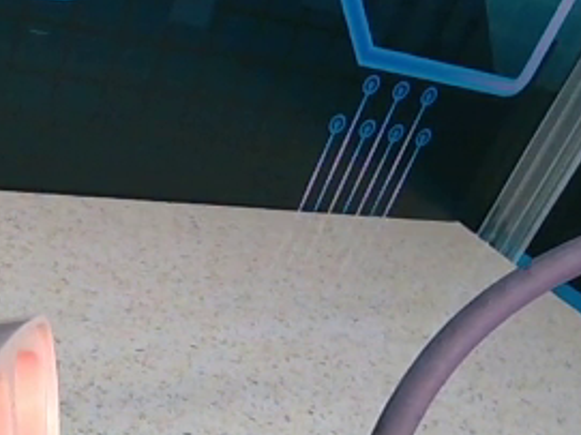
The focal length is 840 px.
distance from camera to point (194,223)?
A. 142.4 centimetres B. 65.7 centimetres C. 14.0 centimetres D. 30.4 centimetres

B.

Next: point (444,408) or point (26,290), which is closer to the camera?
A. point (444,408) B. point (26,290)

B.

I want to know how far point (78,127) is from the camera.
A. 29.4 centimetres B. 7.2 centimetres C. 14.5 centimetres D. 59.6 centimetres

D.

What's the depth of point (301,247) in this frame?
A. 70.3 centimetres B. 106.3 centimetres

A.

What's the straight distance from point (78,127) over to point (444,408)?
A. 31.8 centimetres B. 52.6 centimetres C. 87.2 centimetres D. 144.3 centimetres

A.

